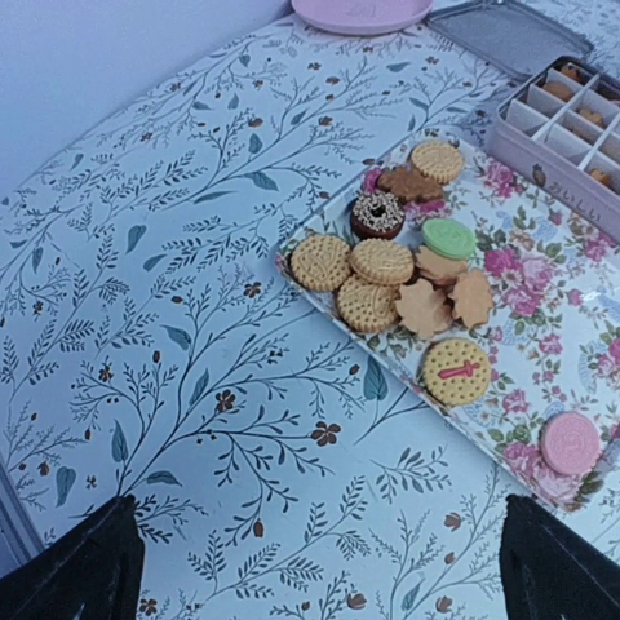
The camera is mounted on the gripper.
Relative to the golden cookie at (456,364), is a leftward gripper move in the camera view a move away from or toward it?
away from

If I crop the image to keep only what lies right of the gripper, will the golden cookie still be in the crop?
yes

